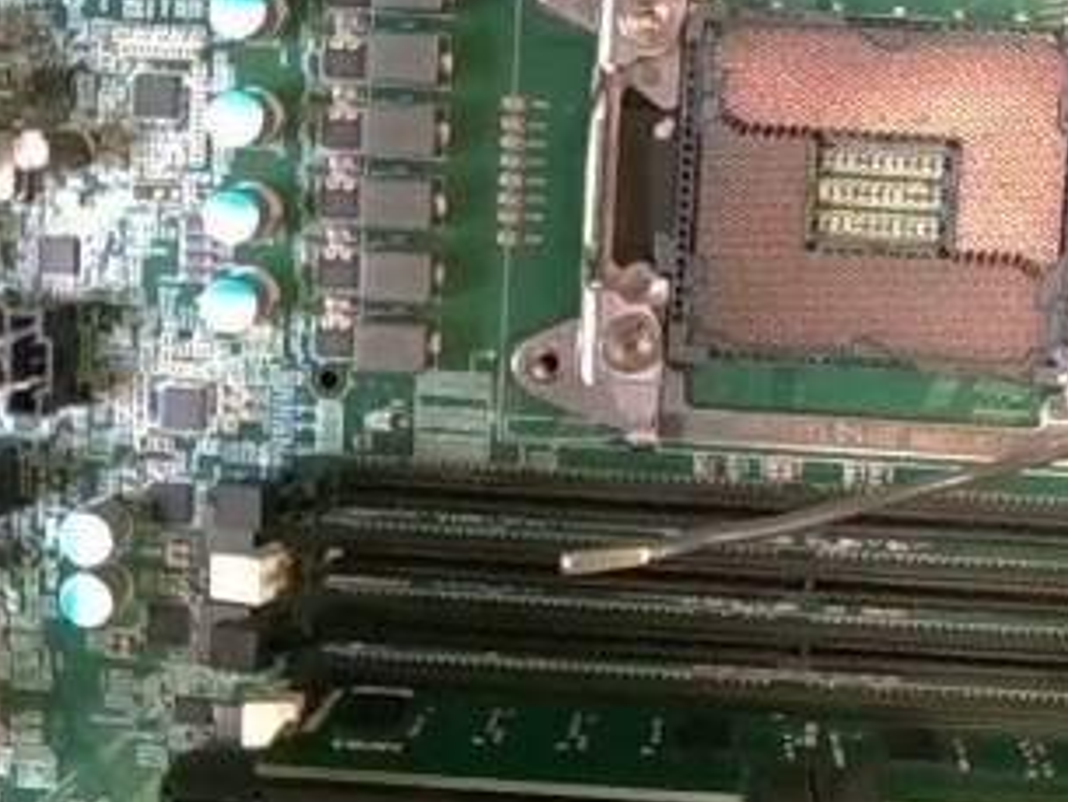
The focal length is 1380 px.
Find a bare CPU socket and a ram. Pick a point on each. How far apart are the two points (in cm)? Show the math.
Bare CPU socket: pixel (863, 194), depth ≈ 20.1 cm
Ram: pixel (625, 744), depth ≈ 19.2 cm
Difference in the image plane ≈ 8.5 cm
Depth difference = 20.1 − 19.2 = 0.9 cm
Straight-line distance = √(difference in the image plane² + depth difference²) = √(8.5² + 0.9²) = 8.5 cm
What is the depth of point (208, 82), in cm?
20.1
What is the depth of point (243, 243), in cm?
20.3
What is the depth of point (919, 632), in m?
0.206
